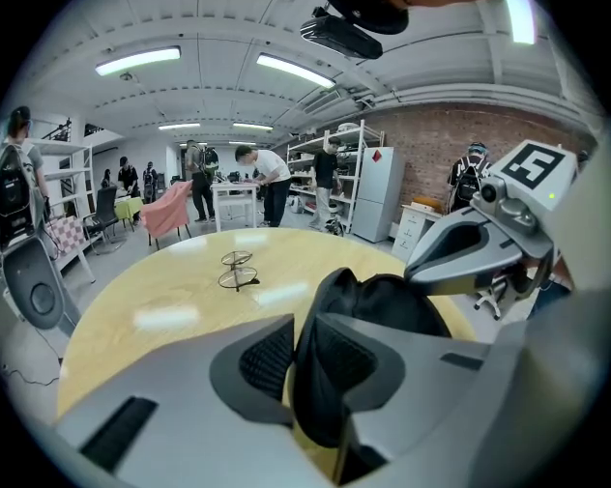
The difference in camera distance, the spot at (299, 116) minus the spot at (371, 214), is 1.36 m.
The estimated depth of the spot at (392, 246) from the camera is 2.23 m.
The camera sees the spot at (278, 125) at a depth of 4.30 m.
Of the two, the spot at (247, 292) and the spot at (177, 248), the farther is the spot at (177, 248).
The camera is separated from the spot at (299, 179) by 4.49 m.
